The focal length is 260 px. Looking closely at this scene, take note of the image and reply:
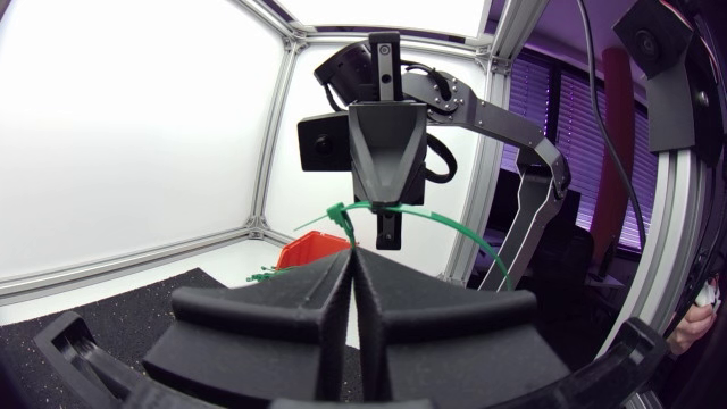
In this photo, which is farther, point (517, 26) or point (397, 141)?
point (517, 26)

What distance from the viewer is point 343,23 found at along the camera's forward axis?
72.8 centimetres

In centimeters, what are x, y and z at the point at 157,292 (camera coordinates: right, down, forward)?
(-41.1, 22.6, 39.2)

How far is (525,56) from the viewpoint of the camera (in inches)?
79.15

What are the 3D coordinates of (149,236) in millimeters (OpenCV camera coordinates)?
(-534, 136, 513)

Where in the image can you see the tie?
(440, 217)

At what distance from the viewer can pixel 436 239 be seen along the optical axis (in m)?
0.751

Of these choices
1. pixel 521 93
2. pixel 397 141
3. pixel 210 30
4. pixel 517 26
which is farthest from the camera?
pixel 521 93

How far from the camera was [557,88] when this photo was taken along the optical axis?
6.003ft

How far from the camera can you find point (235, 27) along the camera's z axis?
613 mm

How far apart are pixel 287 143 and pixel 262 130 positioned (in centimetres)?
11.0

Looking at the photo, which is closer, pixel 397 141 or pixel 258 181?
pixel 397 141

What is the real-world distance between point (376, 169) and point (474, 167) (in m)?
0.659

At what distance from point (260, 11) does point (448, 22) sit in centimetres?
56.5

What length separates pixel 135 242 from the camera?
469 mm

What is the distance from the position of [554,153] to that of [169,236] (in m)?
0.893

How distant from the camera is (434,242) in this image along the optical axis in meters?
0.753

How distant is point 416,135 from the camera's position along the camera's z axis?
0.137 metres
